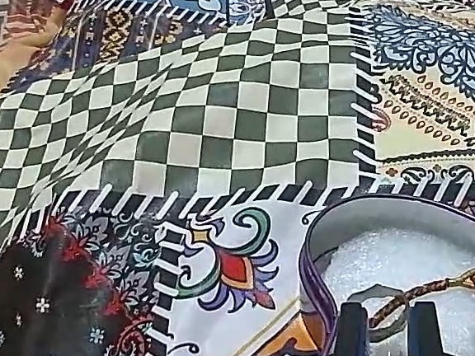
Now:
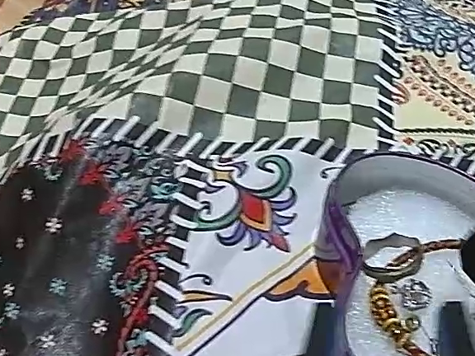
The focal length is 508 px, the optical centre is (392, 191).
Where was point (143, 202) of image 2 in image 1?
[126, 271]
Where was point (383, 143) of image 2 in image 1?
[364, 178]
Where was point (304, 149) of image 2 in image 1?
[282, 197]
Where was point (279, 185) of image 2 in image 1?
[259, 239]
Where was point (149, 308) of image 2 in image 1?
out of view
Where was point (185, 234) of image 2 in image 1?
[168, 302]
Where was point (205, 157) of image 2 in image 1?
[184, 217]
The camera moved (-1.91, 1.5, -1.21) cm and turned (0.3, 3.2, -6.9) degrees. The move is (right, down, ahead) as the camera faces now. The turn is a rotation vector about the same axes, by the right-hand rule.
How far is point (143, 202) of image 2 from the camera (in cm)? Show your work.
Match in image 1: (126, 271)
Lens distortion: too large to triangulate
Estimated depth ≈ 18.6 cm
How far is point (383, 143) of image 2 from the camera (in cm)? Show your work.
Match in image 1: (364, 178)
Lens distortion: small
Without the rotation = (364, 178) rotated by (-0.3, -3.2, 6.9) degrees = (337, 176)
Parallax in x = 337 − 383 = -46 px
Pixels from centre = 337 − 392 = -55 px
Depth = (focal length × move right − pixels from centre × move ahead) / parallax = (508 × (-1.91) − (-55) × (-1.21)) / (-46) = (-970.28 − 66.55) / (-46) = -1036.83 / (-46) = 22.5 cm
